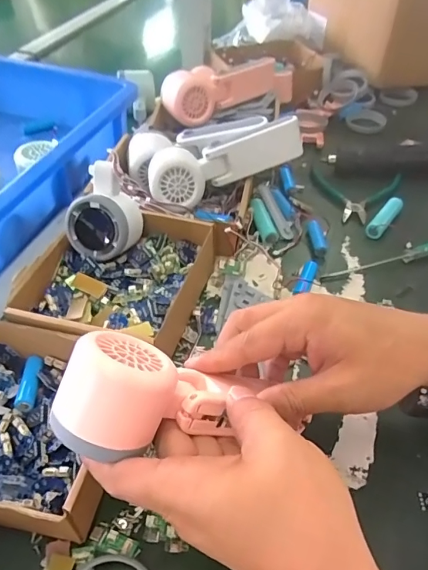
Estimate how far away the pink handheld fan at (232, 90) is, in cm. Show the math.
Edges: (162, 104), (292, 74)
Real size ~ 18.3 cm
Apparent size = sqrt((292 - 162)**2 + (104 - 74)**2) = 133 px
Focal length ~ 450 px
Distance from the camera = focal length * real size / apparent size = 450 * 18.3 / 133 = 61.9 cm
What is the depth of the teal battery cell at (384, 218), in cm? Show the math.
Edges: (400, 197), (368, 238)
Real size ~ 6.0 cm
Apparent size = sqrt((400 - 368)**2 + (238 - 197)**2) = 52 px
Distance from the camera = focal length * real size / apparent size = 450 * 6.0 / 52 = 51.9 cm
